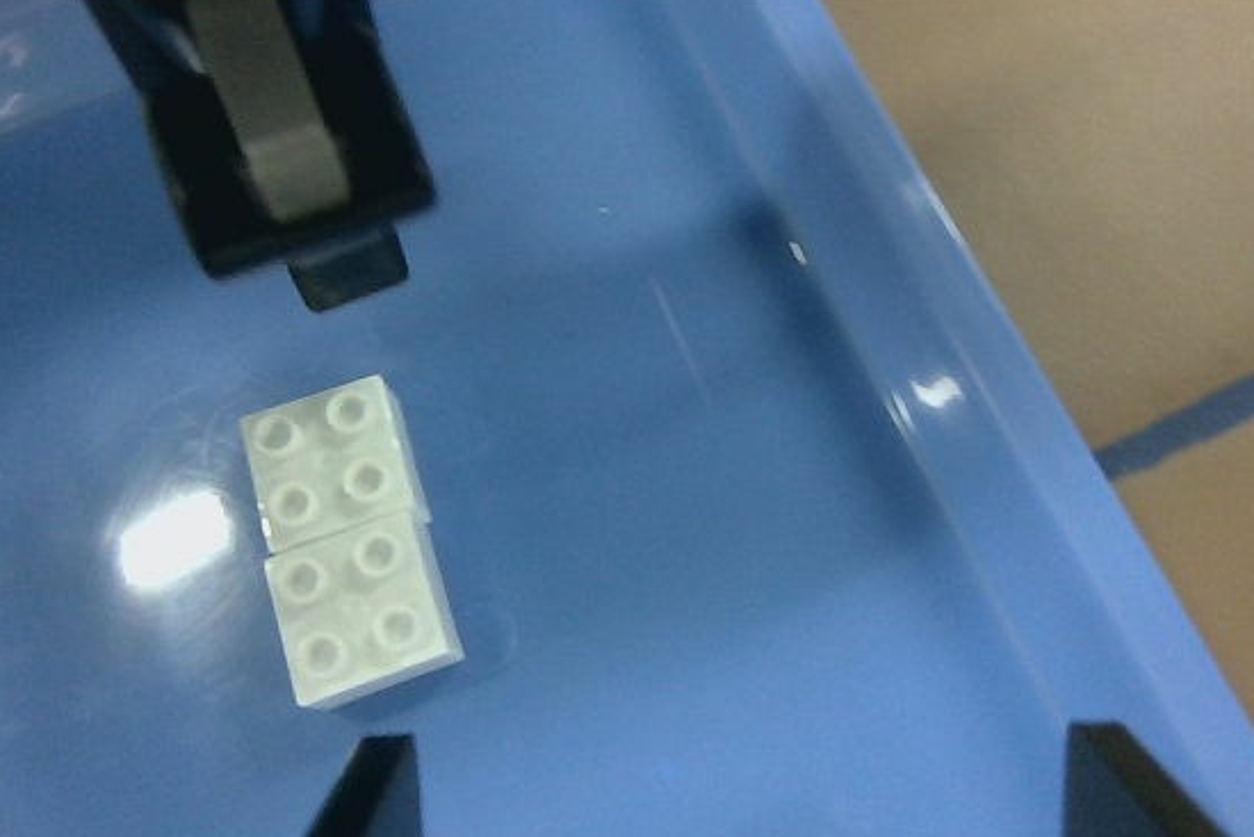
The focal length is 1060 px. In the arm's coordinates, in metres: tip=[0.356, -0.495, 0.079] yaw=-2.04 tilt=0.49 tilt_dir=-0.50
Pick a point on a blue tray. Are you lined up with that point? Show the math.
Blue tray: pixel (796, 569)
Spot straight below the gripper: (709, 766)
Error right in the picture ≈ 0.022 m
Error up in the picture ≈ 0.043 m
Picture right, in the arm's axes = (cos(yaw), sin(yaw)) = (cos(-2.04), sin(-2.04)) = (-0.452, -0.892)
Picture up, in the arm's axes = (-sin(yaw), cos(yaw)) = (0.892, -0.452)
Move = error right × picture right + error up × picture up = 0.022 × (-0.452, -0.892) + 0.043 × (0.892, -0.452) = (0.028, -0.039) m
New position = tip + move = (0.356, -0.495) + (0.028, -0.039) = (0.384, -0.534) m
Length of the move = √(0.028² + (-0.039)²) = 0.048 m
Lined up (within 0.02 m)? 0.048 ≥ 0.02, so no
